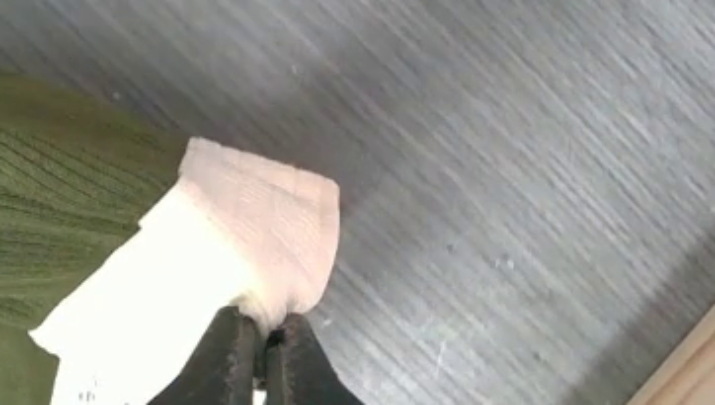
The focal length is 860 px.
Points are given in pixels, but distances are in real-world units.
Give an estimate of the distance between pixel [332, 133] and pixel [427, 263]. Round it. 4cm
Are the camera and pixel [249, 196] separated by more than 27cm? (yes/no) No
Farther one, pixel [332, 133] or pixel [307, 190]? Pixel [332, 133]
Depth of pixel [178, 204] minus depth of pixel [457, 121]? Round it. -8cm
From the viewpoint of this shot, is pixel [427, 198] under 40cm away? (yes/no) Yes
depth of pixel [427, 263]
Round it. 22cm
